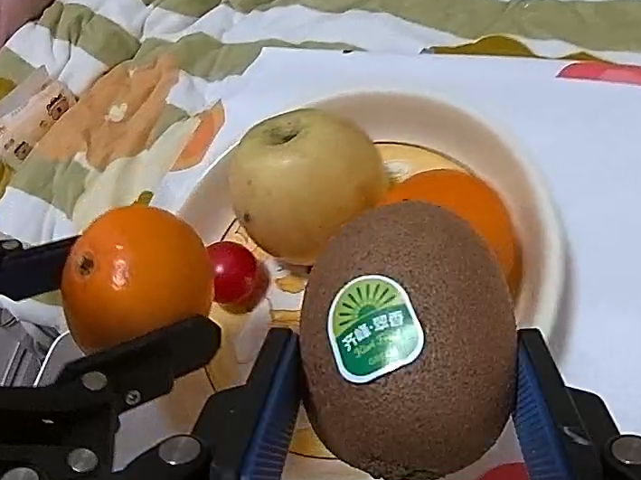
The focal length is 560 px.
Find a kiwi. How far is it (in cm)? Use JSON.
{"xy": [407, 352], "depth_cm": 10.1}
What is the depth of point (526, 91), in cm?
29.9
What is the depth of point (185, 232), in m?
0.182
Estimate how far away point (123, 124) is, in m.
0.724
